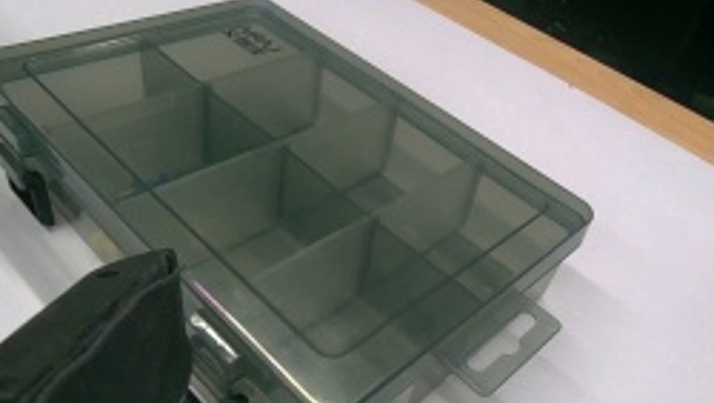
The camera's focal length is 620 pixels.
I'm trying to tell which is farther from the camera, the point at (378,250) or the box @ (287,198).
The box @ (287,198)
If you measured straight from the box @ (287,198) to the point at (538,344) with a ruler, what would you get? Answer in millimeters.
Roughly 111 mm
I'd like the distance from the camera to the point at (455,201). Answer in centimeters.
Roughly 21.9 cm
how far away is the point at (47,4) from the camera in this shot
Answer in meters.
Roughly 0.377 m
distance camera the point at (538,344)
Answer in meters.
Roughly 0.184 m
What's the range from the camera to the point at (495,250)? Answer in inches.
Roughly 7.8 in
